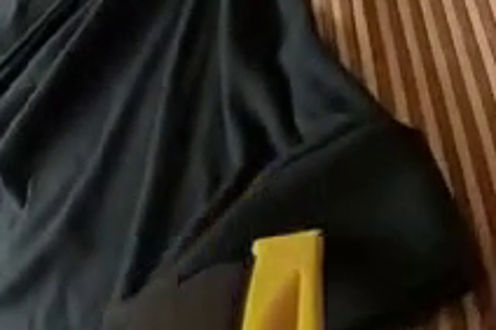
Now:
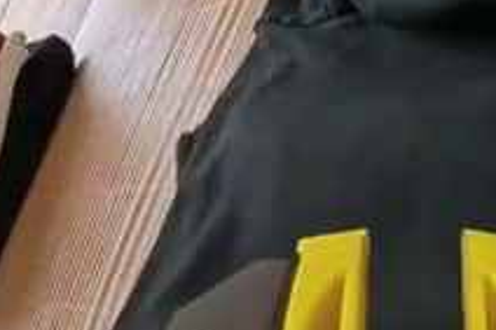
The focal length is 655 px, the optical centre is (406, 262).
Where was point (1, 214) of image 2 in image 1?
out of view
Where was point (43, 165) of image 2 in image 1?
out of view
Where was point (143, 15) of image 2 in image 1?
out of view
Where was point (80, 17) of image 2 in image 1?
out of view
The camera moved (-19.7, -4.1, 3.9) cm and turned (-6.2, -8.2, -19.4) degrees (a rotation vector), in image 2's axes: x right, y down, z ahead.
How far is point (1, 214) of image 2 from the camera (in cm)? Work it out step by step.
In image 1: out of view, so can't triangulate
Depth ≈ 57.6 cm
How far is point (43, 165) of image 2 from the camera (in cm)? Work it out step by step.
In image 1: out of view, so can't triangulate
Depth ≈ 59.5 cm
